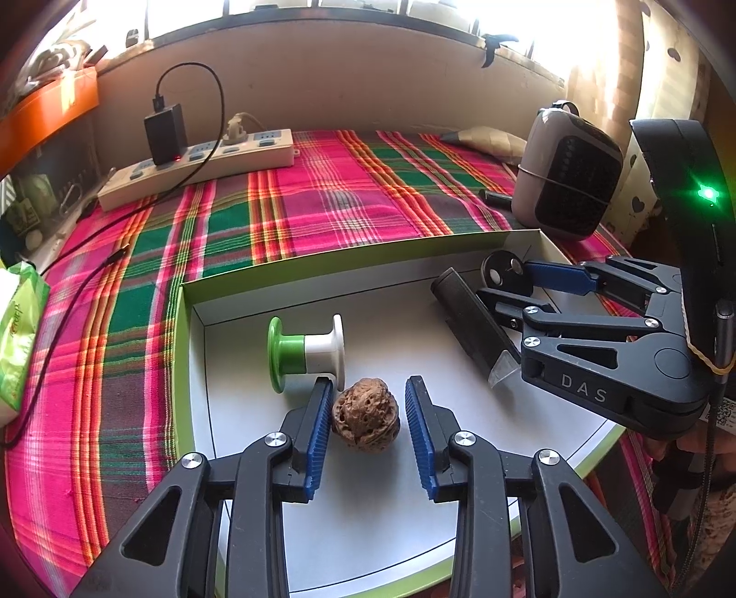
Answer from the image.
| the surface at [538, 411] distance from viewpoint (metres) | 0.131 |
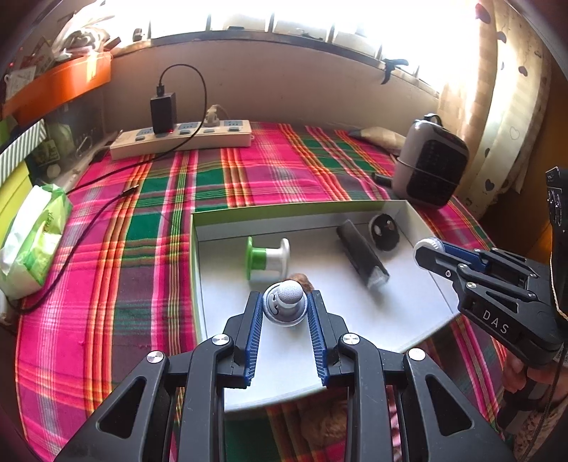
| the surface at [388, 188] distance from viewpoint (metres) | 0.316 |
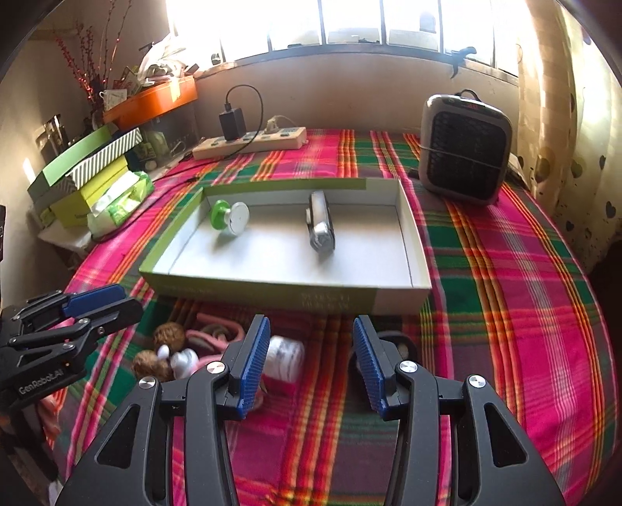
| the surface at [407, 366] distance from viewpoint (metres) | 0.077 |
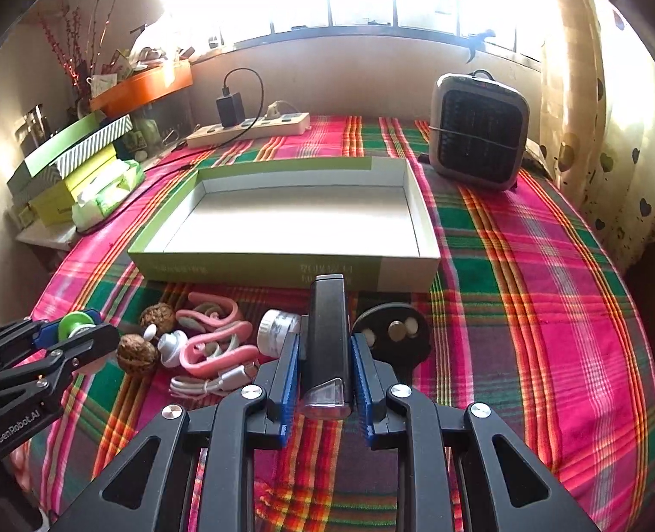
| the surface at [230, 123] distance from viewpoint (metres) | 0.442 |
